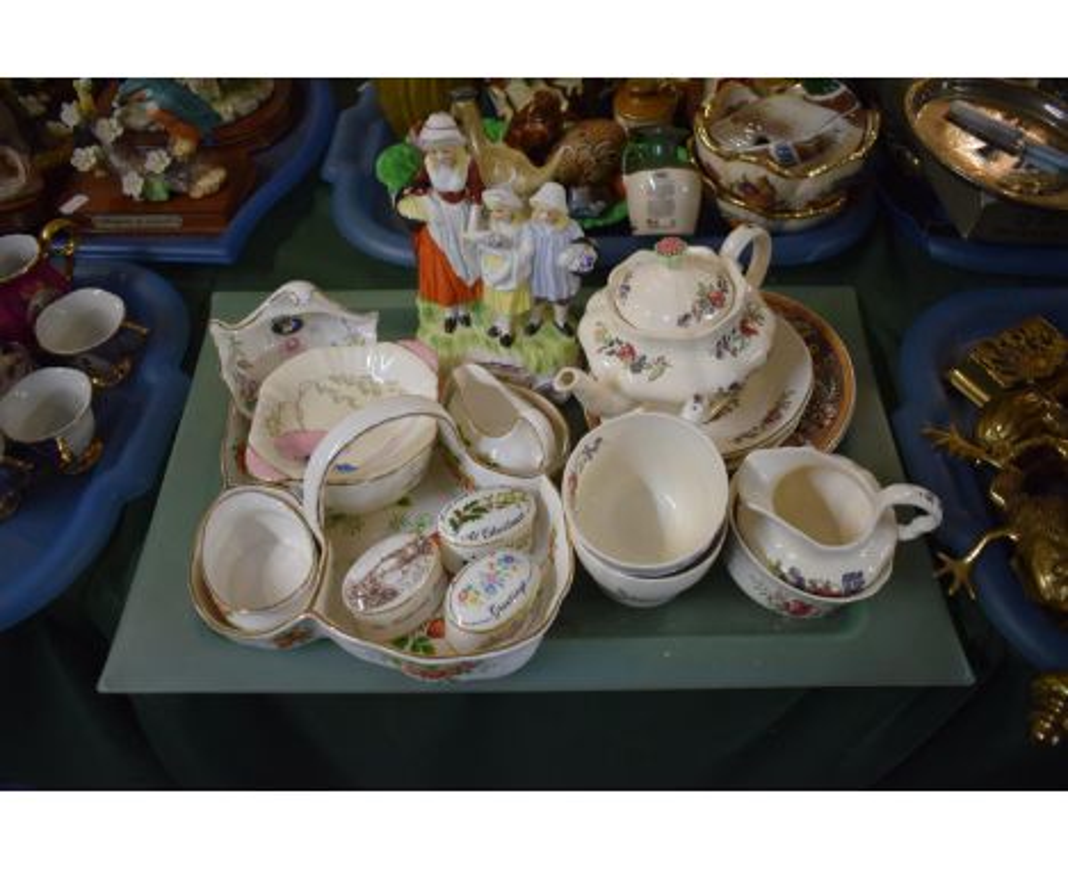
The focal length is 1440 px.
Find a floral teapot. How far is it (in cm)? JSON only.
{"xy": [674, 329], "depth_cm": 97.4}
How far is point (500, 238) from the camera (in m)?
1.004
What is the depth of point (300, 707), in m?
1.030
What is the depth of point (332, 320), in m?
1.095
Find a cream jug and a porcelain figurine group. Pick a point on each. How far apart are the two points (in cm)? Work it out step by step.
Cream jug: pixel (824, 518), depth ≈ 100.5 cm
Porcelain figurine group: pixel (489, 242), depth ≈ 100.7 cm
Offset in the image plane ≈ 30.3 cm
Depth offset = 100.7 - 100.5 = 0.2 cm
Distance = sqrt(offset in the image plane^2 + depth offset^2) = sqrt(30.3^2 + 0.2^2) = 30.3 cm
